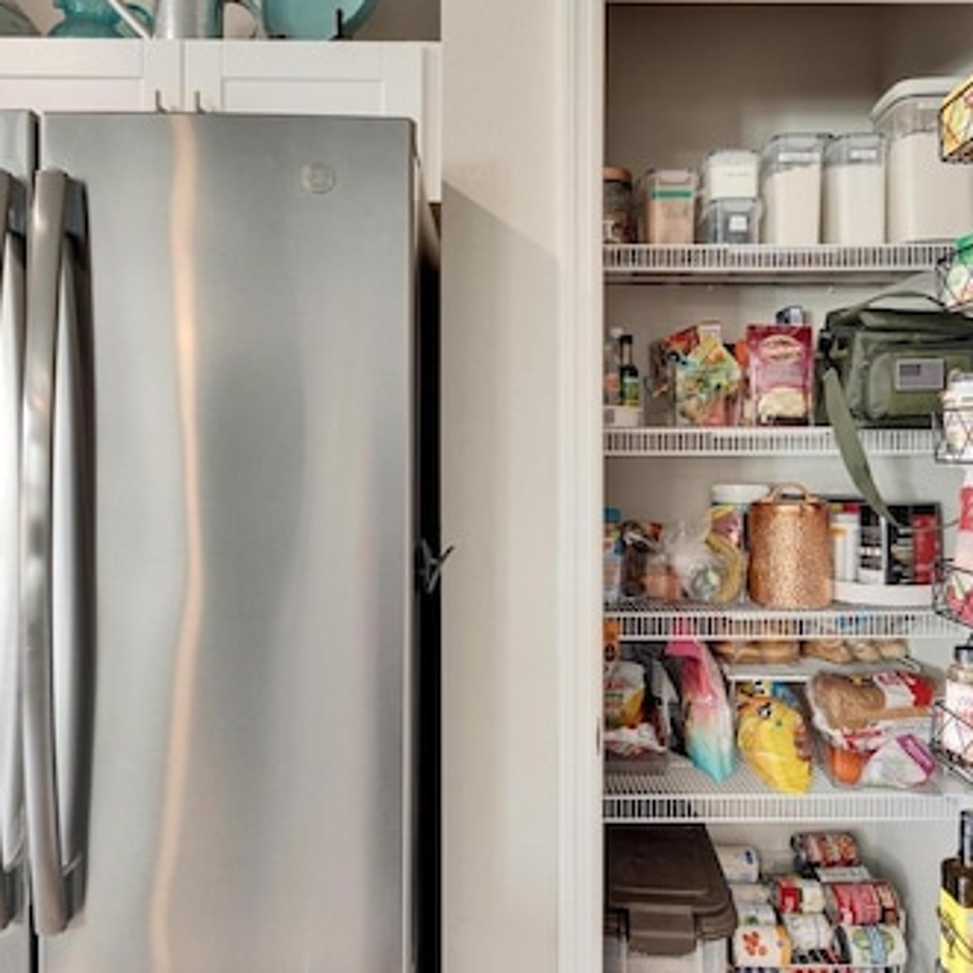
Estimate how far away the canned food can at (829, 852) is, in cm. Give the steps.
Endpoints: (791, 850), (860, 848)
Physical size ≈ 13.5 cm
Size in the image = √((860 − 791)² + (850 − 848)²) = 69 px
Focal length ≈ 840 px
Depth = focal length × physical size / size in the image = 840 × 13.5 / 69 = 164.3 cm
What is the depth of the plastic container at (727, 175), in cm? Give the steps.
Endpoints: (701, 176), (759, 176)
Physical size ≈ 9.6 cm
Size in the image = 759 − 701 = 58 px
Depth = focal length × physical size / size in the image = 840 × 9.6 / 58 = 139.0 cm
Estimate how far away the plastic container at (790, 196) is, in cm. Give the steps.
Endpoints: (793, 132), (793, 246)
Physical size ≈ 19.1 cm
Size in the image = 246 − 132 = 114 px
Depth = focal length × physical size / size in the image = 840 × 19.1 / 114 = 140.7 cm
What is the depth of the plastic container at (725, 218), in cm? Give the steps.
Endpoints: (699, 221), (759, 221)
Physical size ≈ 10.1 cm
Size in the image = 759 − 699 = 60 px
Depth = focal length × physical size / size in the image = 840 × 10.1 / 60 = 141.4 cm
